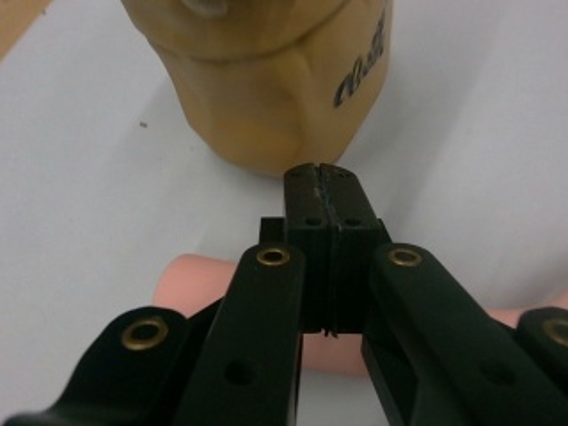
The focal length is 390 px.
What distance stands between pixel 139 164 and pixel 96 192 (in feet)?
0.076

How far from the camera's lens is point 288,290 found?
68mm

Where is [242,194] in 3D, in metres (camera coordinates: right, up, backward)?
(-0.017, 0.007, -0.154)

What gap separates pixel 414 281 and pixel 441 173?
79 mm

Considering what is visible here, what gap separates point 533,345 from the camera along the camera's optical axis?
0.058 m

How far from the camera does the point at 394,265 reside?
0.241 feet

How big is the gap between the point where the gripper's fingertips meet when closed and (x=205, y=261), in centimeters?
3.7

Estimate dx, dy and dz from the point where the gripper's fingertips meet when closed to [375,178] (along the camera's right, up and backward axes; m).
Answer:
(0.022, 0.015, -0.030)

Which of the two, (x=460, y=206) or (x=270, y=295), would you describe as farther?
(x=460, y=206)

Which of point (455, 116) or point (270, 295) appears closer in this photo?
point (270, 295)

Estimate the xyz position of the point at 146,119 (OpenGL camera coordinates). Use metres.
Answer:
(-0.065, 0.044, -0.182)

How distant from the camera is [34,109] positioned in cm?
20.6

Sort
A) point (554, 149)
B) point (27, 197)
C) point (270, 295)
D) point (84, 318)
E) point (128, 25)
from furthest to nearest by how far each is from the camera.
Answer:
point (128, 25), point (27, 197), point (84, 318), point (554, 149), point (270, 295)

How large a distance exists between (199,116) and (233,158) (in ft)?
0.064

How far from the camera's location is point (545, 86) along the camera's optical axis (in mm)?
137

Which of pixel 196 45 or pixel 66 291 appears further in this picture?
pixel 66 291

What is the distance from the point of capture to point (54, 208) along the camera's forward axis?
0.582 ft

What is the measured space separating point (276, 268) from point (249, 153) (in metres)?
0.071

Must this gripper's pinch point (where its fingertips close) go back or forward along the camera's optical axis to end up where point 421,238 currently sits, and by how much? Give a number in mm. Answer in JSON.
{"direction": "forward", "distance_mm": 18}

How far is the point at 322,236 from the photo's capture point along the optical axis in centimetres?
8.2

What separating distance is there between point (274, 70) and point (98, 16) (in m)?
0.176

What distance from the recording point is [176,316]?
0.064 metres

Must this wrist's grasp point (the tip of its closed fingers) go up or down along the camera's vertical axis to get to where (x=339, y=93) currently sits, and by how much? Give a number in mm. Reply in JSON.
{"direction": "up", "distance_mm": 38}

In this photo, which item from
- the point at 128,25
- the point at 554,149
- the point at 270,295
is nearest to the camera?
the point at 270,295

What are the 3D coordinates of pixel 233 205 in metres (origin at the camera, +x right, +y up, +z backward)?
(-0.020, 0.003, -0.153)

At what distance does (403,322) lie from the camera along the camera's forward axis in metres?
0.063

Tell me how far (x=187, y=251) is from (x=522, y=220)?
0.391 ft
